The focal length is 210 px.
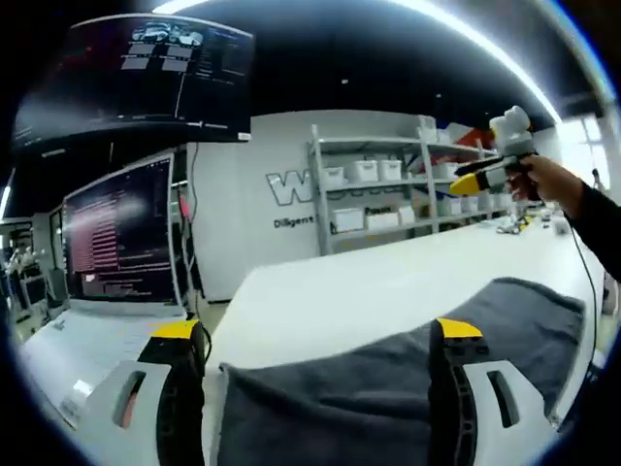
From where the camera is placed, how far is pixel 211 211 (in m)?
2.337

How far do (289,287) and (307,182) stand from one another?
7.304 feet

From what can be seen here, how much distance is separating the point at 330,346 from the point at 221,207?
240.1 centimetres

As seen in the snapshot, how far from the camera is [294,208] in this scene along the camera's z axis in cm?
273.2

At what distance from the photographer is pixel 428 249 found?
2.970ft

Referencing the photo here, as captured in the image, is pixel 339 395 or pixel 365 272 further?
pixel 365 272

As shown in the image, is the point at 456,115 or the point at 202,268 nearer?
the point at 202,268

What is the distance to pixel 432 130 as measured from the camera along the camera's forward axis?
239.7cm

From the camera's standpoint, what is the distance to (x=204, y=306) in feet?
7.602

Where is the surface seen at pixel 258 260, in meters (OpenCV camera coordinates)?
(-0.740, 0.378, 2.658)

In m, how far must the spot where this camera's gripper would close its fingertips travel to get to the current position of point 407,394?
0.211

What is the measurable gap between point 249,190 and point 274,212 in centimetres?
43.8

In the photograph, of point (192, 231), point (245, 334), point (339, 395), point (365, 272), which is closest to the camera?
point (339, 395)

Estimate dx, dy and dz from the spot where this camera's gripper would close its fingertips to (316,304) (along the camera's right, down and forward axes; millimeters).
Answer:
(9, 146, 415)

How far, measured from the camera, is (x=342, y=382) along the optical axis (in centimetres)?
23.8

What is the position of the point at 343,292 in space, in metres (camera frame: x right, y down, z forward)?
(0.088, 0.179, 0.591)

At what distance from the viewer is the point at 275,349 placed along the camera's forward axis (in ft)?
1.142

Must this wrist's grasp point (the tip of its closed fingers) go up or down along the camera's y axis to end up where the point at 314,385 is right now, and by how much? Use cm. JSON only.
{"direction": "down", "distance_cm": 17.1}

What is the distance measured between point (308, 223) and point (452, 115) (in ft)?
11.595

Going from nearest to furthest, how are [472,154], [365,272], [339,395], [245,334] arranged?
1. [339,395]
2. [245,334]
3. [365,272]
4. [472,154]

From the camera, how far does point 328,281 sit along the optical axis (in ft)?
2.362

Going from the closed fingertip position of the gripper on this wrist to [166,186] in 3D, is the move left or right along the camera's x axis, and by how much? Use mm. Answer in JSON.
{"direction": "left", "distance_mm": 214}

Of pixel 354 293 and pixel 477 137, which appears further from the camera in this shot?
pixel 477 137

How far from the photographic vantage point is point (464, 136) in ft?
10.658

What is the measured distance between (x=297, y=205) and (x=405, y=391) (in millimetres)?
2631

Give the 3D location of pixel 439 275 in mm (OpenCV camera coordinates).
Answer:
(397, 137, 562)

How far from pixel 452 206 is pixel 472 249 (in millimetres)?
2394
